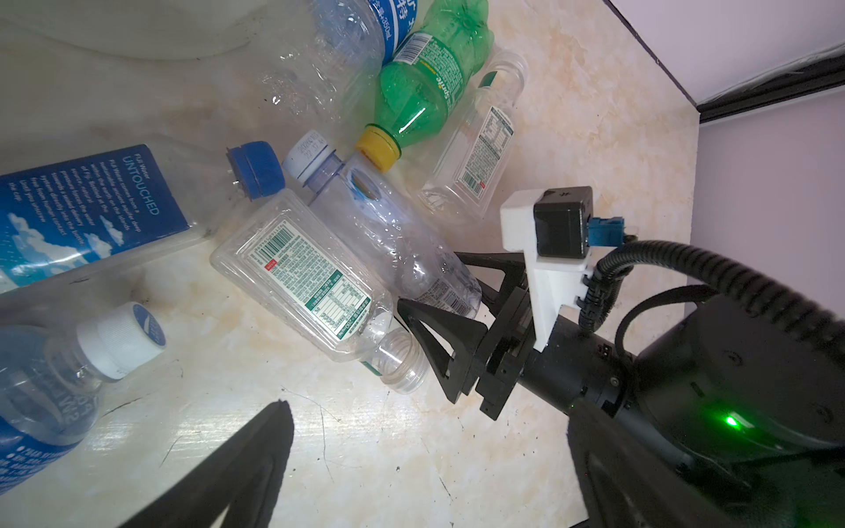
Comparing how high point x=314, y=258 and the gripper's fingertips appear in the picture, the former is higher.
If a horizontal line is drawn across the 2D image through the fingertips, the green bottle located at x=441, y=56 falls above it.
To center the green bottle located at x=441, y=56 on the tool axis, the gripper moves 1.4 cm right and 11.0 cm up.
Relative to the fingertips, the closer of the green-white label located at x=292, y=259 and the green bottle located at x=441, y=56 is the green-white label.
